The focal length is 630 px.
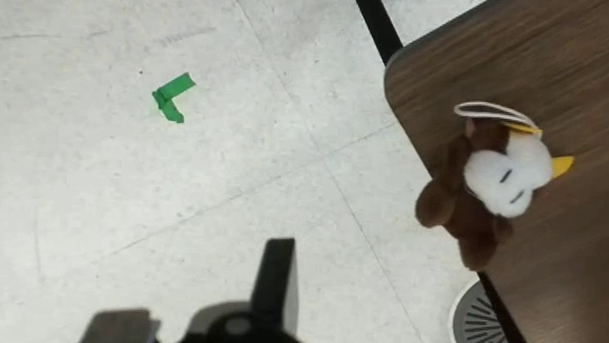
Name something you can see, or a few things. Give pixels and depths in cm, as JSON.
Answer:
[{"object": "plush toy", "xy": [509, 175], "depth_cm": 26.4}, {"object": "floor", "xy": [70, 136], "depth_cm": 109.1}]

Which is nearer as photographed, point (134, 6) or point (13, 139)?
point (134, 6)

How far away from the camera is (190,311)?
119.7 centimetres

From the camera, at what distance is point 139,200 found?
1.123 m

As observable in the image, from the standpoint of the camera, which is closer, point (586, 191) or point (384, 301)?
point (586, 191)

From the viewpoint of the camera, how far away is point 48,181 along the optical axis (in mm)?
1124

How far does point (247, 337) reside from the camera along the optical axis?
111 mm

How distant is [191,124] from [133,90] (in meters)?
0.105

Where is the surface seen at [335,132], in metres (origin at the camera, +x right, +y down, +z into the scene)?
(0.051, -0.063, 1.038)

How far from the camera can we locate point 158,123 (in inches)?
41.99

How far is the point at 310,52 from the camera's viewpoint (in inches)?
39.12

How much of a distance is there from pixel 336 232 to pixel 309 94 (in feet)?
0.820

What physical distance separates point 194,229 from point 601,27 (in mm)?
937

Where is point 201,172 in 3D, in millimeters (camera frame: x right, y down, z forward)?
(-172, 2, 1092)

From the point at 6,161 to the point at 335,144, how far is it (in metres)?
0.556

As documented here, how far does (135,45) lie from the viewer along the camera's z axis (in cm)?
102.1

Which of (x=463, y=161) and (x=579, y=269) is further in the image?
(x=579, y=269)

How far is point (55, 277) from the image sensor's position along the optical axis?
47.05 inches
